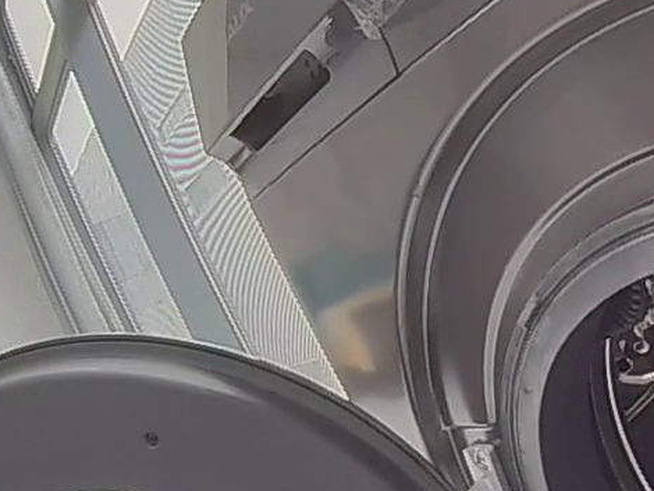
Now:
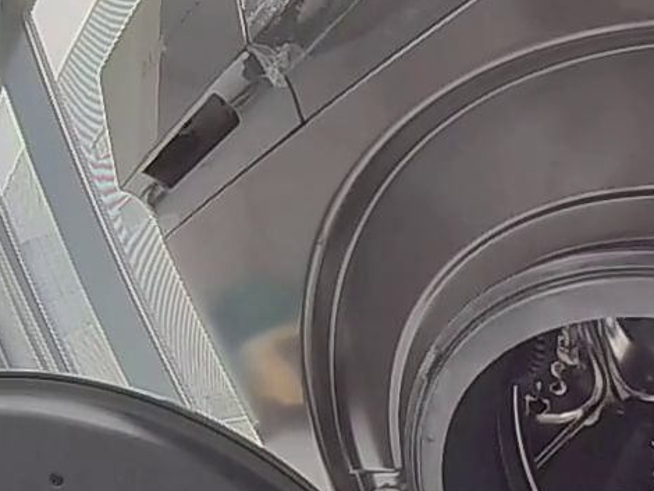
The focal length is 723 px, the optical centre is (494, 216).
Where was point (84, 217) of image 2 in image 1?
[155, 196]
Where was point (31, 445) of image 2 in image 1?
[125, 406]
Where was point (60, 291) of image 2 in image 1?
[134, 270]
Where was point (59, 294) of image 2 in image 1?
[133, 273]
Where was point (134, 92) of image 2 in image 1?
[213, 62]
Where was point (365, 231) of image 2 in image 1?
[461, 181]
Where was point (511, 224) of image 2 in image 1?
[614, 167]
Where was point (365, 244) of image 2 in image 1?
[461, 194]
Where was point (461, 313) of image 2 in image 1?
[562, 260]
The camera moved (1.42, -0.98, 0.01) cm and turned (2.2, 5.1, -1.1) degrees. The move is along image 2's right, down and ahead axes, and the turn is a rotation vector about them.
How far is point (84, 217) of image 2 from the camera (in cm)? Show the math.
Match in image 1: (155, 196)
Lens distortion: too large to triangulate
Depth by eye ≈ 250.7 cm
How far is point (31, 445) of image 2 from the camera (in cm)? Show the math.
Match in image 1: (125, 406)
Lens distortion: too large to triangulate
Depth by eye ≈ 33.1 cm
